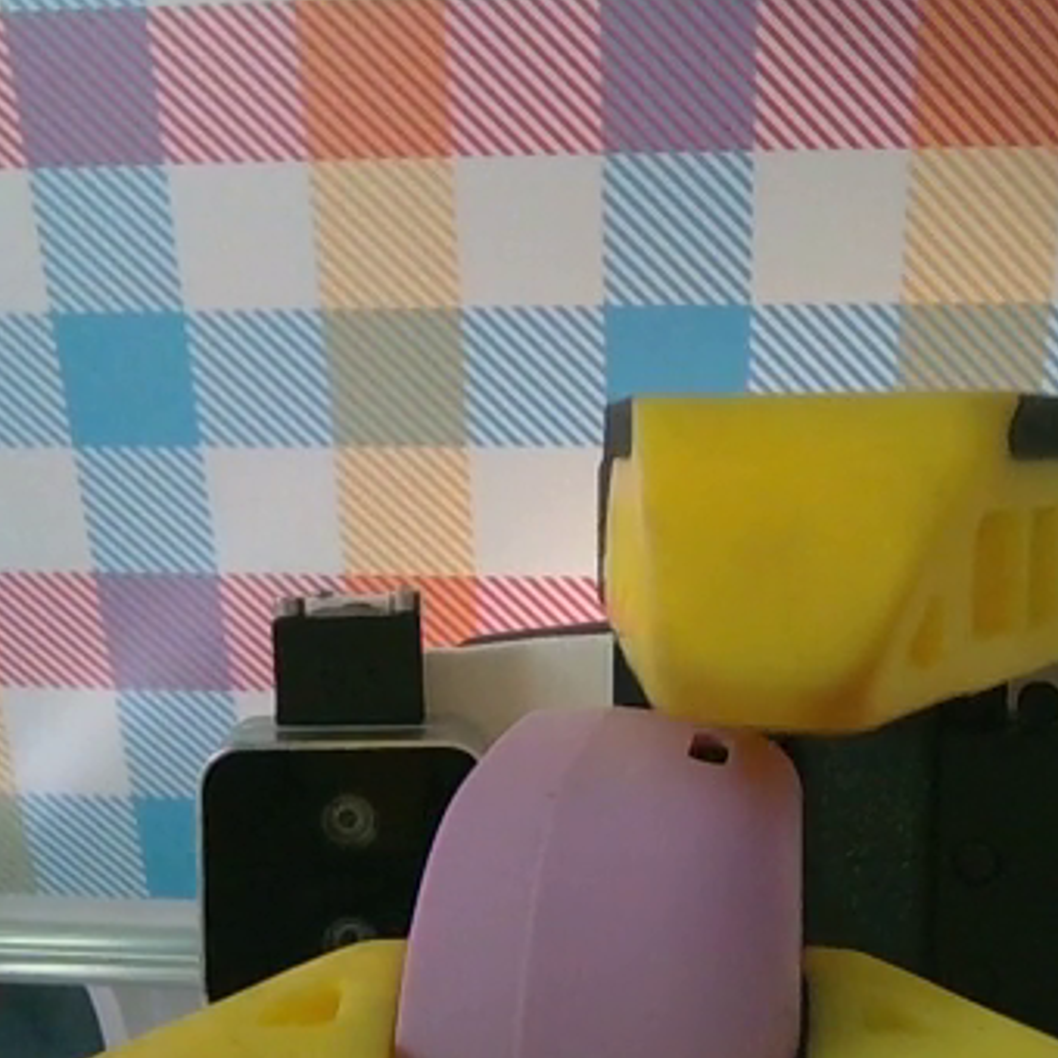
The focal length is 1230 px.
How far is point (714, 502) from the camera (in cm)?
9.8
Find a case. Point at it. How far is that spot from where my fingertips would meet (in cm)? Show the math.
Where the fingertips would meet: at (599, 1019), depth: about 9.3 cm
Case: at (602, 991), depth: about 7.8 cm
Forward = object depth - fingertip depth = 7.8 - 9.3 = -1.5 cm
Right of the fingertips: about 0.0 cm
Down from the fingertips: about -0.7 cm
Total distance = sqrt(forward^2 + right^2 + down^2) = sqrt((-1.5)^2 + 0.0^2 + (-0.7)^2) = 1.7 cm
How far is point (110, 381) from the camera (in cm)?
78.2
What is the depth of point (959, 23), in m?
0.666
